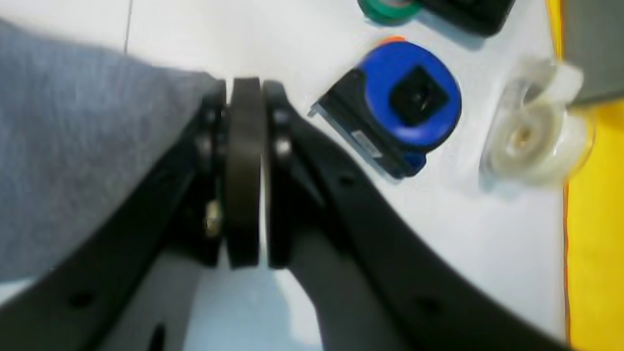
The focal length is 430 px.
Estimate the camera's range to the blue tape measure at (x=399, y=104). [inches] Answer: 11.3 inches
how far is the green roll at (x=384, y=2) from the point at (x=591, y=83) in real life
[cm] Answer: 16.4 centimeters
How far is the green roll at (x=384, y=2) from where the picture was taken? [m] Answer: 0.322 meters
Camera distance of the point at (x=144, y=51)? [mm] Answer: 299 millimeters
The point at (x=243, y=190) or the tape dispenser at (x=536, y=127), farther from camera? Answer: the tape dispenser at (x=536, y=127)
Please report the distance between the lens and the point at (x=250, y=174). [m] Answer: 0.092 meters
